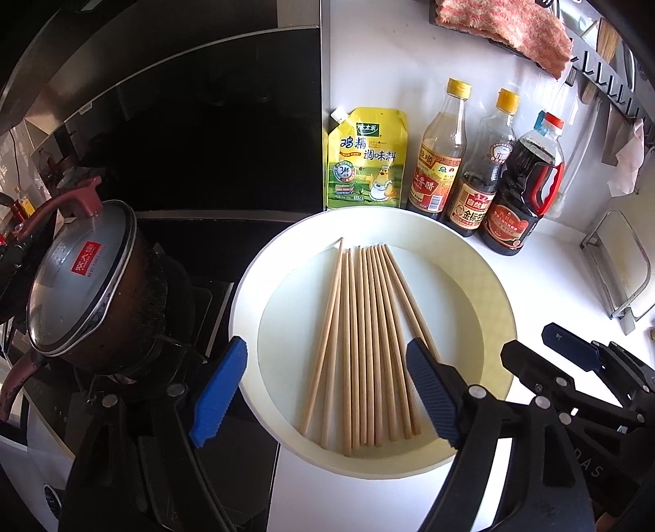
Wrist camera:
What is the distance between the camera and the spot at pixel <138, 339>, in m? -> 0.189 meters, roughly.
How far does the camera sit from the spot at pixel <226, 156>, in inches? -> 12.7 inches.
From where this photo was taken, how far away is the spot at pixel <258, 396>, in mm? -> I'd estimate 194 millimeters.
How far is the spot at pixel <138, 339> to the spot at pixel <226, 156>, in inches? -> About 10.8 inches apart.
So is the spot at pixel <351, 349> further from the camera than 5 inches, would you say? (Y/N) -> Y
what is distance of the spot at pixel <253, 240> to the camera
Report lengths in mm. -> It's about 376 millimeters away.
